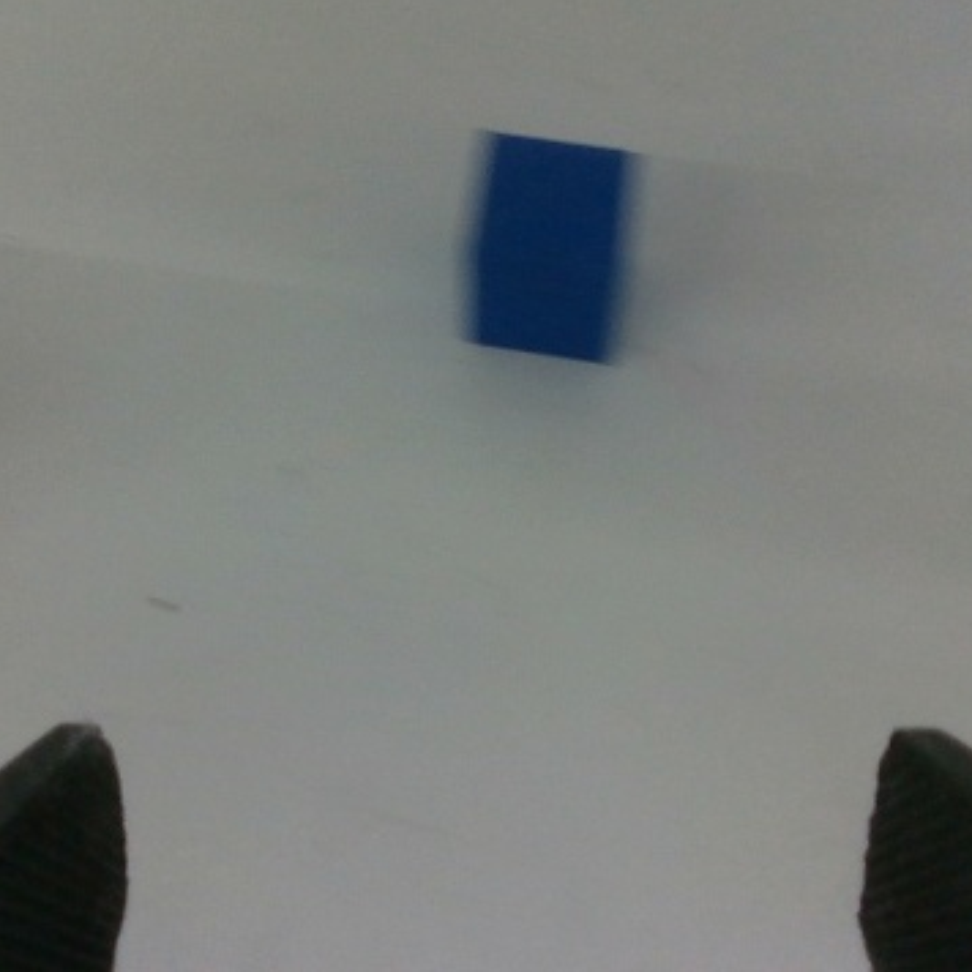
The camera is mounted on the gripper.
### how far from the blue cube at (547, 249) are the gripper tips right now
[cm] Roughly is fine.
29

